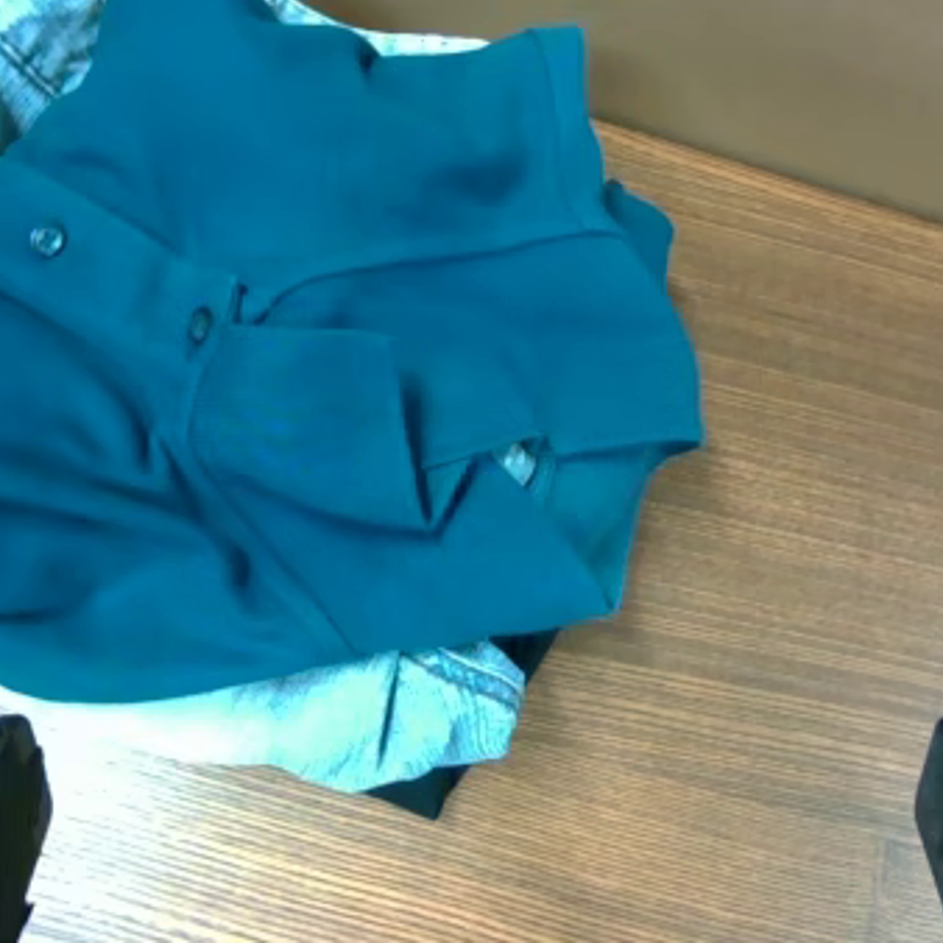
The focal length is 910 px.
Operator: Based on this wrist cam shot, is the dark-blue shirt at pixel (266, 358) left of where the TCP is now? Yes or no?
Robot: Yes
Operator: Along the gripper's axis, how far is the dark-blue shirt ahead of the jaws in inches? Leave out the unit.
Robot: 6.7
